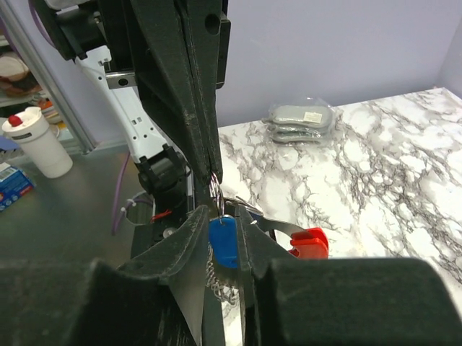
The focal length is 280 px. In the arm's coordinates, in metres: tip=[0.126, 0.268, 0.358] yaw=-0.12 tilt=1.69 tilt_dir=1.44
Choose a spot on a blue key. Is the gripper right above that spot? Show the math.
Blue key: pixel (221, 232)
Spot straight below the gripper: (222, 215)
Error right in the image ≈ 0.000 m
Error up in the image ≈ -0.008 m
Image right, in the arm's axes = (cos(yaw), sin(yaw)) = (cos(-0.12), sin(-0.12)) = (0.993, -0.120)
Image up, in the arm's axes = (-sin(yaw), cos(yaw)) = (0.120, 0.993)
Move = error right × image right + error up × image up = 0.000 × (0.993, -0.120) + (-0.008) × (0.120, 0.993) = (-0.001, -0.008) m
Goal = tip + move = (0.126, 0.268) + (-0.001, -0.008) = (0.125, 0.260) m
Length of the move = √((-0.001)² + (-0.008)²) = 0.008 m
Lined up (within 0.02 m)? 0.008 < 0.02, so yes
